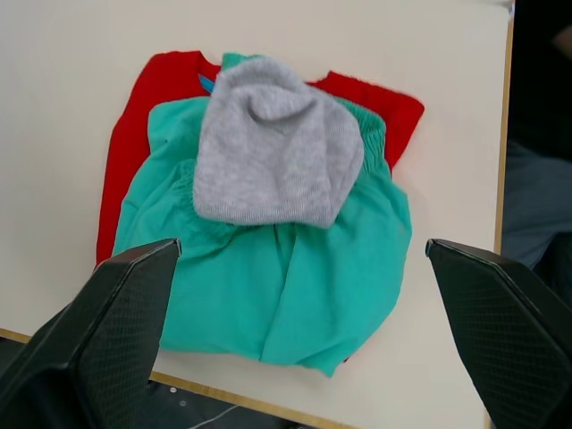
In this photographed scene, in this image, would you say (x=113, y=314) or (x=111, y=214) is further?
(x=111, y=214)

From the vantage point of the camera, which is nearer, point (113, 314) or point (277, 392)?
point (113, 314)

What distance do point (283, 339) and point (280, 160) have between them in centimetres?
11.0

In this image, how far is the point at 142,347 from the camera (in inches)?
3.04

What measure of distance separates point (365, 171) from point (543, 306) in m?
0.194

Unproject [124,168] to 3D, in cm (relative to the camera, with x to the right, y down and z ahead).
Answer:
(-12.9, -3.5, 27.9)

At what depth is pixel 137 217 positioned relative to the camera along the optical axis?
233 mm

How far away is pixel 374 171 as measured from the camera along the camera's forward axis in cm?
25.3

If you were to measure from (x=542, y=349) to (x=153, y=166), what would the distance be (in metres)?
0.242

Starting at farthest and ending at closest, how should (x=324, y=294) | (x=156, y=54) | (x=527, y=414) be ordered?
(x=156, y=54)
(x=324, y=294)
(x=527, y=414)

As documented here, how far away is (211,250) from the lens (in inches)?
8.87

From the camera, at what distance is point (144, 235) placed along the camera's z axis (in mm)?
222

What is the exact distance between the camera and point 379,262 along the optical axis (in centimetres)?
22.7

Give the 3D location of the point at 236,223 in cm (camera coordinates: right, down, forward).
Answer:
(-3.0, 0.8, 21.7)

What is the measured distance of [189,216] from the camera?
0.752ft

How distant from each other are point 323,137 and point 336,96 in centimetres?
9.9

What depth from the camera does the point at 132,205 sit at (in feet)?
0.796

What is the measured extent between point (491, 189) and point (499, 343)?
25.7 centimetres

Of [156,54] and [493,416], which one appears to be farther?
[156,54]

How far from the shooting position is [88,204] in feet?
0.946

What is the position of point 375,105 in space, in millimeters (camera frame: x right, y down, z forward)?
(77, -90, 295)

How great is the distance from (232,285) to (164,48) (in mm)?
249

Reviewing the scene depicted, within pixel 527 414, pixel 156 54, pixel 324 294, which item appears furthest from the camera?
pixel 156 54
